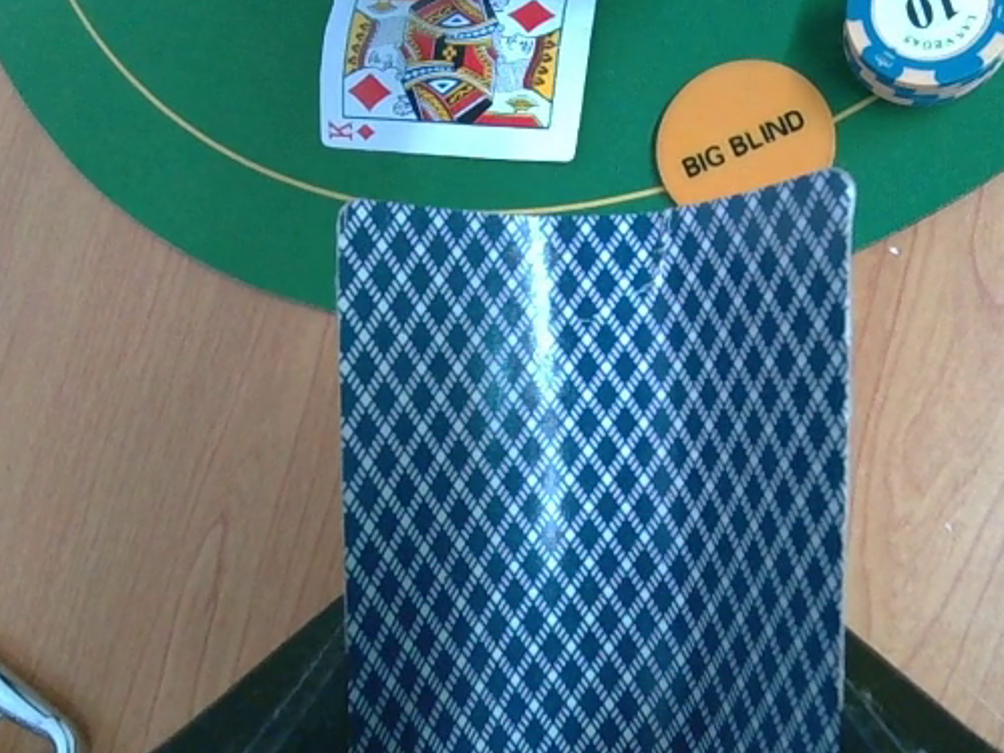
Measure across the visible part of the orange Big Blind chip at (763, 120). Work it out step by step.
True size ≈ 4.8 cm
Endpoints: (655, 148), (827, 105)
Apparent size = √((827 - 655)² + (148 - 105)²) = 177 px
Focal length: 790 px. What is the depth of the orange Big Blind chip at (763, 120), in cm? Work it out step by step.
Distance from the camera = focal length × true size / apparent size = 790 × 4.8 / 177 = 21.4 cm
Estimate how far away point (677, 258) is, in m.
0.08
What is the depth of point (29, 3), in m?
0.29
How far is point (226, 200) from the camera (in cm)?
26.0
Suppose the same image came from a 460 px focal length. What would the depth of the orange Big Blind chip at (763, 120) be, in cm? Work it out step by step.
Distance from the camera = focal length × true size / apparent size = 460 × 4.8 / 177 = 12.5 cm
